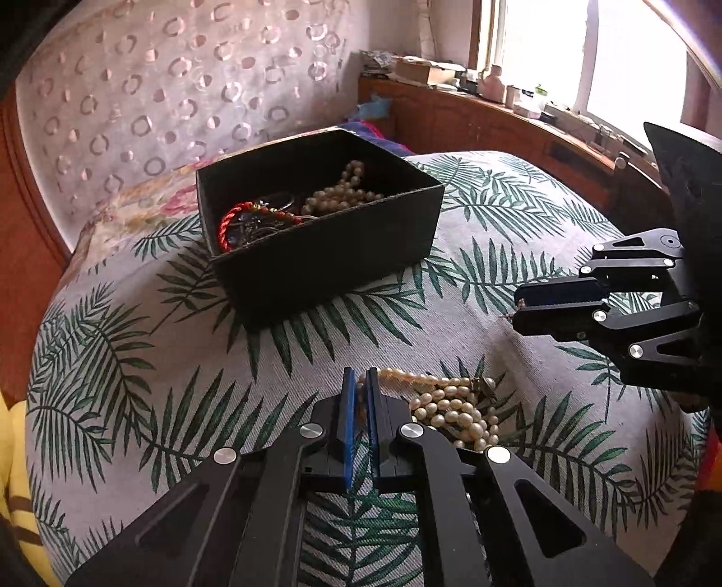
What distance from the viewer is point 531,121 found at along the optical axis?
0.875m

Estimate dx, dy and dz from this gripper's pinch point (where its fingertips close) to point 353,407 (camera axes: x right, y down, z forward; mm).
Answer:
(-2, 1, -37)

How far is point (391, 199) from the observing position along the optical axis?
12.7 centimetres

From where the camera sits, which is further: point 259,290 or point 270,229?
point 270,229

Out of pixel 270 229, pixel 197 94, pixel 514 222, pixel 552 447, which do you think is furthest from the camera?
pixel 197 94

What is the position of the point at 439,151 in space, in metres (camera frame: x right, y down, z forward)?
(0.460, -0.912, 1.400)

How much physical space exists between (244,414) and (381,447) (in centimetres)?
7.6

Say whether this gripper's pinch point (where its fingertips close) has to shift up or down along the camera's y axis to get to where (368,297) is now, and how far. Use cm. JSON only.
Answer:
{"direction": "up", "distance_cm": 4.1}

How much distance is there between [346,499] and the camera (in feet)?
0.315

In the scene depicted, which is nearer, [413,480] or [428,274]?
[413,480]

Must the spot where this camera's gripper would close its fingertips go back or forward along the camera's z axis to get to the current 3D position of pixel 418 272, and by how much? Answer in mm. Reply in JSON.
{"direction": "forward", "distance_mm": 45}

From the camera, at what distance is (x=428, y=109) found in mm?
1290

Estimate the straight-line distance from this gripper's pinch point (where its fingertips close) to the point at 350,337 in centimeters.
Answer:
2.5

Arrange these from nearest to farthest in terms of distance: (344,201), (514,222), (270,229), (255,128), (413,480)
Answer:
(413,480), (270,229), (344,201), (514,222), (255,128)

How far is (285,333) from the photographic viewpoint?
14.6cm

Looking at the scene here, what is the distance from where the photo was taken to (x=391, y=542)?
8.3 cm

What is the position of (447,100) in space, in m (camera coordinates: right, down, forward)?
(0.473, -1.127, 1.153)

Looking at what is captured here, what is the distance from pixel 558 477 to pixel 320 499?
0.386ft

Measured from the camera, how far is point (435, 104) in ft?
4.048

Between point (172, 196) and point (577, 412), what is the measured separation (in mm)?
1212

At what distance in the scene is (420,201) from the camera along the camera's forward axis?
0.451 ft

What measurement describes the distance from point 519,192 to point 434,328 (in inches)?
9.08

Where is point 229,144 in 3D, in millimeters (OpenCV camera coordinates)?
(-899, -1115, 1510)

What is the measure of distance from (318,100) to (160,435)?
2148 mm

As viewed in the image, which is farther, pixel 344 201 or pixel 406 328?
pixel 344 201

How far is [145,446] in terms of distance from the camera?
9.9 centimetres

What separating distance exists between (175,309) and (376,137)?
1.274 meters
